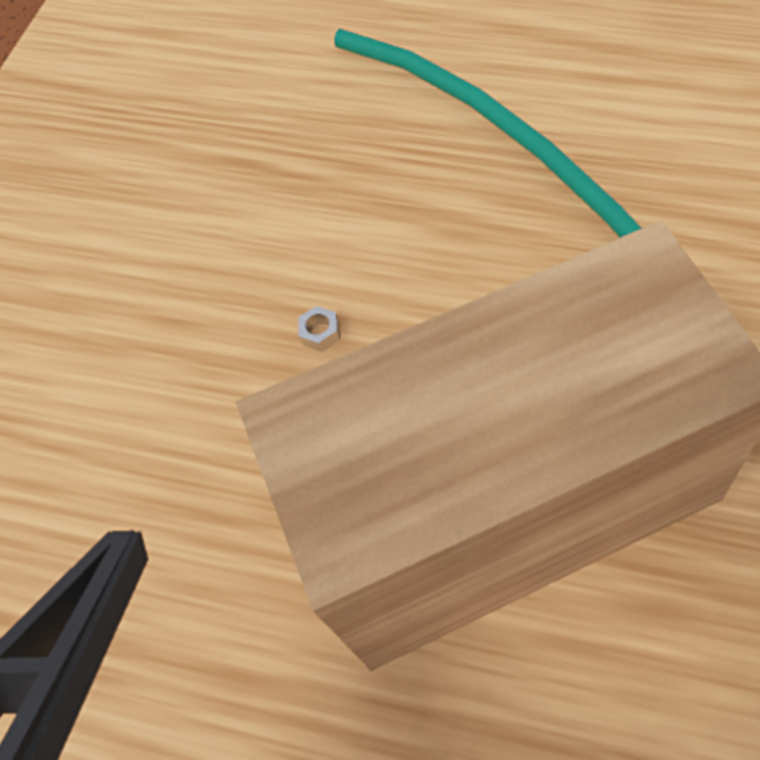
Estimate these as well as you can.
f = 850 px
The sideways correction needed to align the end effector with the nut is 3.8 centimetres left.
The block is located 2.8 centimetres from the end effector's fingertips.
The gap from the gripper tips to the surface at (198, 710) is around 9.5 centimetres.
